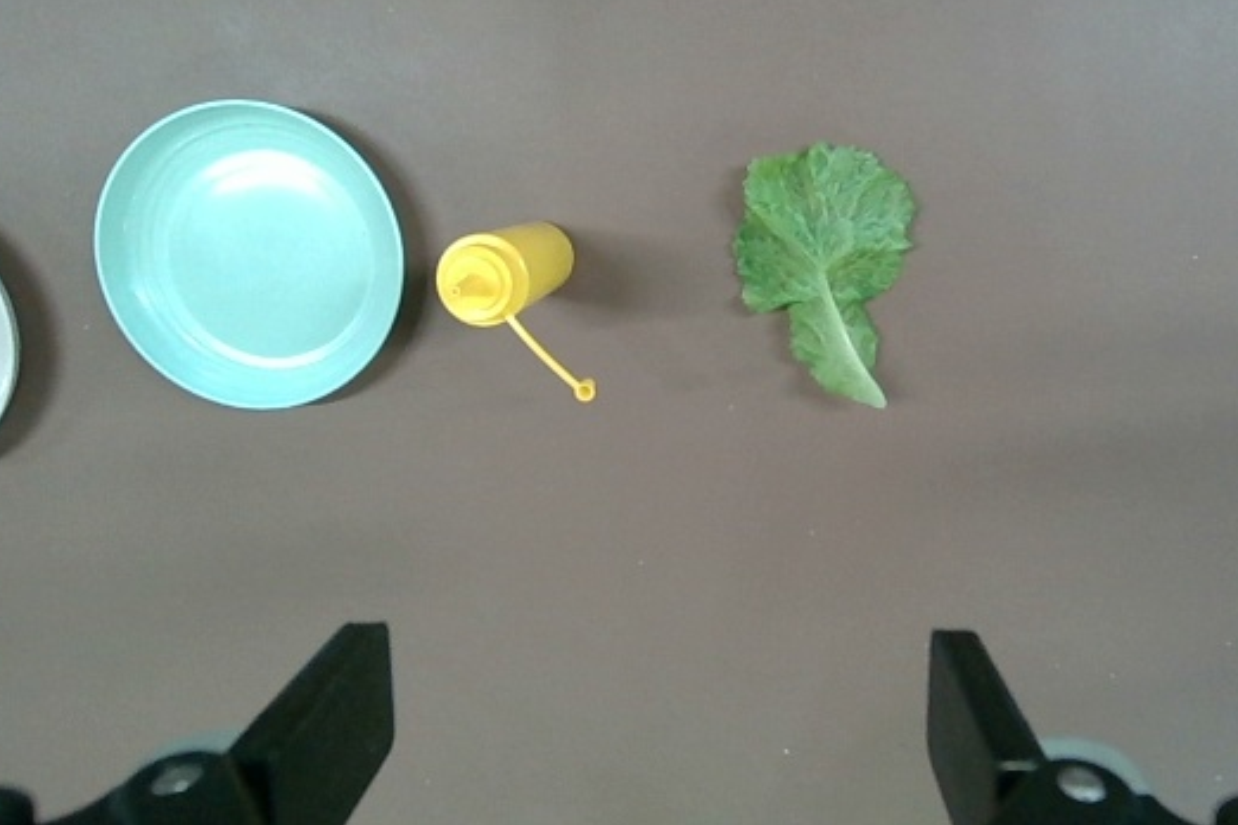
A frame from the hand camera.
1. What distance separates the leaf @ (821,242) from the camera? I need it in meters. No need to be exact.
It's about 0.58m away.
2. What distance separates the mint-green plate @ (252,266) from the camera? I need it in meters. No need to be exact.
It's about 0.60m away.
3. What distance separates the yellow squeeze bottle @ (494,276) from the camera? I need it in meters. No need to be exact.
It's about 0.46m away.
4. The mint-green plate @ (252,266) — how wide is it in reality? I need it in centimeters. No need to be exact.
20cm or so.
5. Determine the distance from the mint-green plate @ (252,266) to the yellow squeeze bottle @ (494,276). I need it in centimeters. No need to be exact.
Around 25cm, point to point.
